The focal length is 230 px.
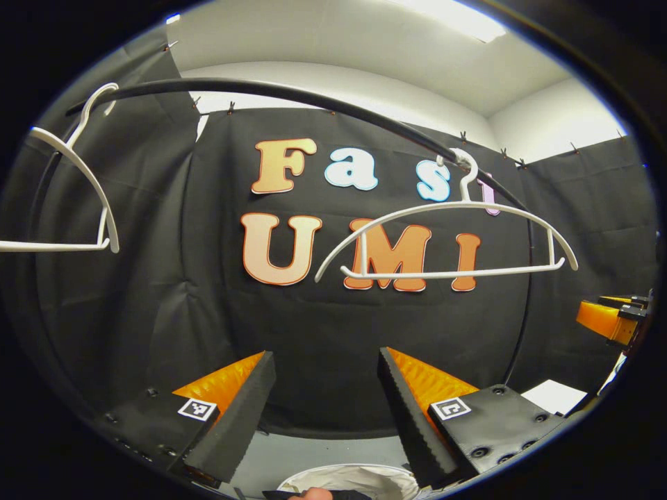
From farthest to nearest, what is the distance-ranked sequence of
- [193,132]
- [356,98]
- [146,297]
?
[356,98] > [193,132] > [146,297]

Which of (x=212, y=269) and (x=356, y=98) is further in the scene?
(x=356, y=98)

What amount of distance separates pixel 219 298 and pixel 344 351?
59.2 cm

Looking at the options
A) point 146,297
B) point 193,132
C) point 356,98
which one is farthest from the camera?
point 356,98

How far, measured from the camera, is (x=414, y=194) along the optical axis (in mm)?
882

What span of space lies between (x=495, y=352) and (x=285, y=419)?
1129 millimetres

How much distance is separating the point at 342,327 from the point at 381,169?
0.765 meters

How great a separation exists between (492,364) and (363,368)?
69.2 centimetres

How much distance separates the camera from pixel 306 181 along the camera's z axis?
867 mm

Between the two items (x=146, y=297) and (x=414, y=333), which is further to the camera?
(x=414, y=333)

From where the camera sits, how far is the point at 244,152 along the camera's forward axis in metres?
0.863

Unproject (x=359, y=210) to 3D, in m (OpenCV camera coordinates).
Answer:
(0.103, -0.179, 0.859)

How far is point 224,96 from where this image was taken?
2.880ft

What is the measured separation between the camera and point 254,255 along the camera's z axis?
83.9 centimetres

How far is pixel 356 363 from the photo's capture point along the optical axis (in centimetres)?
82.4

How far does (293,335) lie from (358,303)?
30.6cm

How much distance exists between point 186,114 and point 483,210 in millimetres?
1492

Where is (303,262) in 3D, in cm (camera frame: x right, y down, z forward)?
(-11.4, 5.2, 83.3)

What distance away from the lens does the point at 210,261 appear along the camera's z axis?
836 mm

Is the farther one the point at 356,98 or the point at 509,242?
the point at 356,98

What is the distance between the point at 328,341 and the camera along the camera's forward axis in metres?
0.828

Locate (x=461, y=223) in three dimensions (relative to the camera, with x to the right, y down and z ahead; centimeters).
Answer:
(57.4, -13.7, 87.1)

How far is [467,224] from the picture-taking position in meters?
0.871
